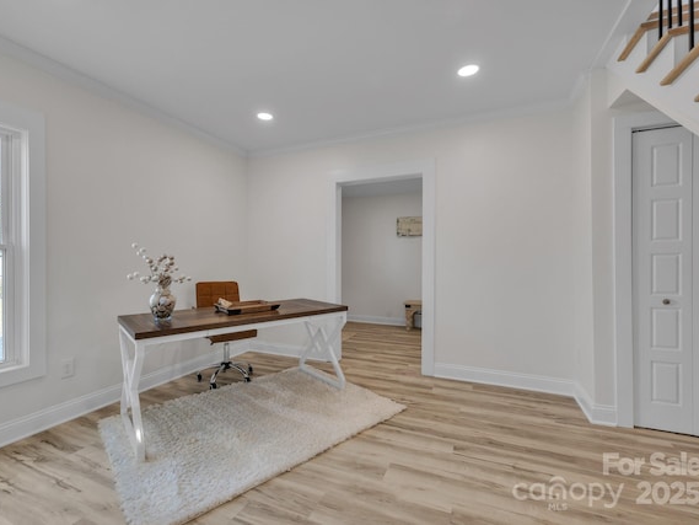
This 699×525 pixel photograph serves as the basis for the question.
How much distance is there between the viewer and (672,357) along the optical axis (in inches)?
90.7

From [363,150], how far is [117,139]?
7.61 ft

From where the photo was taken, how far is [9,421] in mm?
2008

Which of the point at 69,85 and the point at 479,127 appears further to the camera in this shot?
the point at 479,127

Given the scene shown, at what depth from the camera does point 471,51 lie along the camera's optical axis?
2229mm

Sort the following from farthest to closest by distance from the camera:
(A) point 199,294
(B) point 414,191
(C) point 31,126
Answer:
(B) point 414,191 > (A) point 199,294 > (C) point 31,126

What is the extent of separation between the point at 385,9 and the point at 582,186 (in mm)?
1983

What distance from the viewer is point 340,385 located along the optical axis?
9.55 ft

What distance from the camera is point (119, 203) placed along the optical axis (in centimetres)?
270

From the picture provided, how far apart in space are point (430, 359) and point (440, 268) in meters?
0.92

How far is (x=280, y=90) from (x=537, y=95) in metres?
2.15

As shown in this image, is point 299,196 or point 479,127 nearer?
point 479,127

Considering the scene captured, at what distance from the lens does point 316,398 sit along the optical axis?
8.90 feet

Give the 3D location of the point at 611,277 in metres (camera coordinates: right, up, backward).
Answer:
(1.84, -0.10, -2.41)

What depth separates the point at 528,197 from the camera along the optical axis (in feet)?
9.96

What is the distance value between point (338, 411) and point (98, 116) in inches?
117

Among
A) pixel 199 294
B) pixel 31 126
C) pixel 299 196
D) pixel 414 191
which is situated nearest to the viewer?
pixel 31 126

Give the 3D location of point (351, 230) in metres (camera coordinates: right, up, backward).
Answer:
(0.03, 0.64, -6.65)

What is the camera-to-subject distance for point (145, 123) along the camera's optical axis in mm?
2913

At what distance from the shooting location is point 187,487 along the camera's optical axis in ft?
5.31

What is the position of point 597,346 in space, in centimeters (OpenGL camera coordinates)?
(177, -60, -245)

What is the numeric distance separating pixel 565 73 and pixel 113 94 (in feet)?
11.6

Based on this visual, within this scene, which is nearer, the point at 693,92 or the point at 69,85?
the point at 693,92
